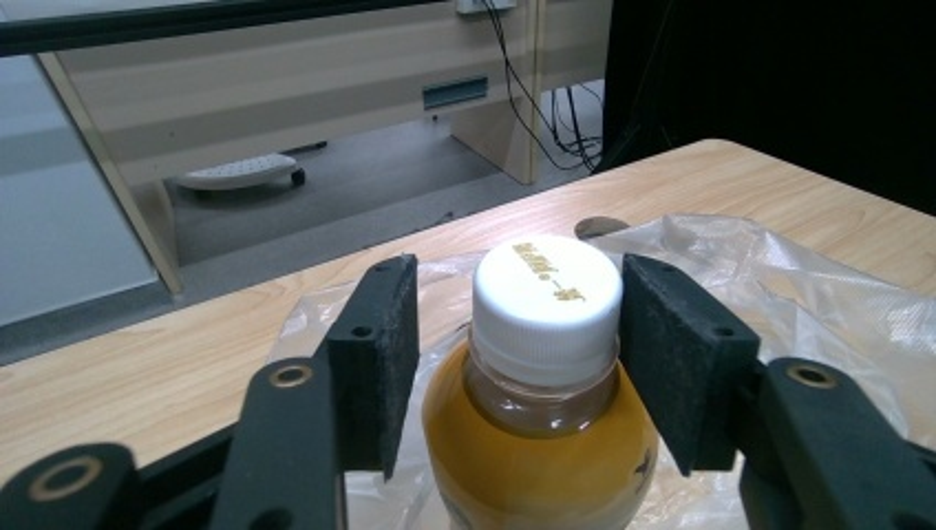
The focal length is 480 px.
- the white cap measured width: 1.0 in.
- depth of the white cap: 3.2 in.
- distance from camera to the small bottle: 3.3 in.
